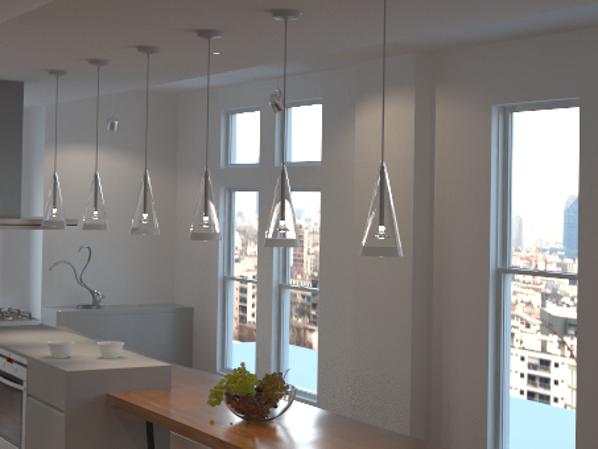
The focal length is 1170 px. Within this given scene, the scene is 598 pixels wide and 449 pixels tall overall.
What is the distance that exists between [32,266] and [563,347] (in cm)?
553

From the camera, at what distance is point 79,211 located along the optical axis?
10564 millimetres

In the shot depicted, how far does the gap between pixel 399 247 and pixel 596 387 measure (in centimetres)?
263

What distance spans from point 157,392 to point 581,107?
279 centimetres

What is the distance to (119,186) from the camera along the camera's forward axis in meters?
10.8

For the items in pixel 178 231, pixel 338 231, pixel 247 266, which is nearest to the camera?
pixel 338 231

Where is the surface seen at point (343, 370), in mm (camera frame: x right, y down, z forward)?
(323, 1055, 8570)

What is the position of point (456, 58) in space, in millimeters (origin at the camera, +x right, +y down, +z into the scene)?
(1000, -1057, 7457)

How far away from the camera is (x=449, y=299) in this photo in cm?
752

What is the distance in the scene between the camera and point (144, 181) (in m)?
6.13

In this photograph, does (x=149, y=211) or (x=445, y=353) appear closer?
(x=149, y=211)

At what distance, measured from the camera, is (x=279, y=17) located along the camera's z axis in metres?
4.87

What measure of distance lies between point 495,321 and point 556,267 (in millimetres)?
574

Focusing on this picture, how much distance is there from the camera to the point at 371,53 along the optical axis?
7.70 meters

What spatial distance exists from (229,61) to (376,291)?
2.10 meters

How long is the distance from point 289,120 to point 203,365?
250 centimetres

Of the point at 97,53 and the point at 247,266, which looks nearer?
the point at 97,53

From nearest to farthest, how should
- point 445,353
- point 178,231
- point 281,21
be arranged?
point 281,21 → point 445,353 → point 178,231

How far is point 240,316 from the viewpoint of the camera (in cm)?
1010

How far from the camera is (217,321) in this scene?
10.3 m

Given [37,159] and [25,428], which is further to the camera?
[37,159]

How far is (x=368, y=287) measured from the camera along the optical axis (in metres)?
8.08

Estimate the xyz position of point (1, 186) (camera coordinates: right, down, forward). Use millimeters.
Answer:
(-2062, -261, 8056)
